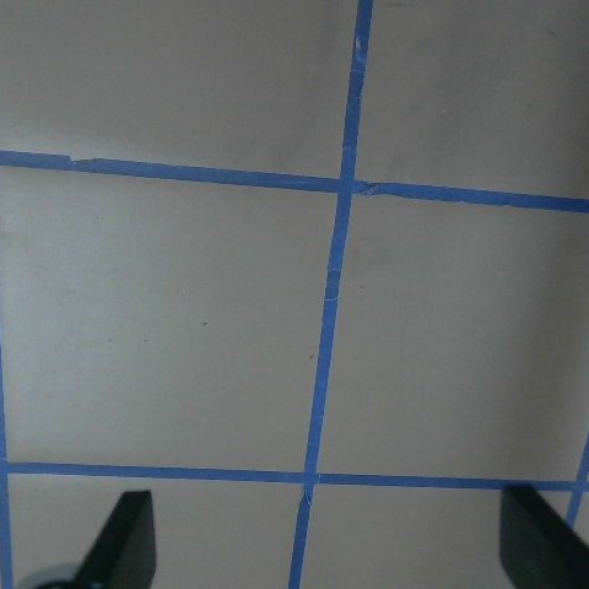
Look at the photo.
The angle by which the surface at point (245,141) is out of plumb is 90 degrees.
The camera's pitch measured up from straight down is 17 degrees.
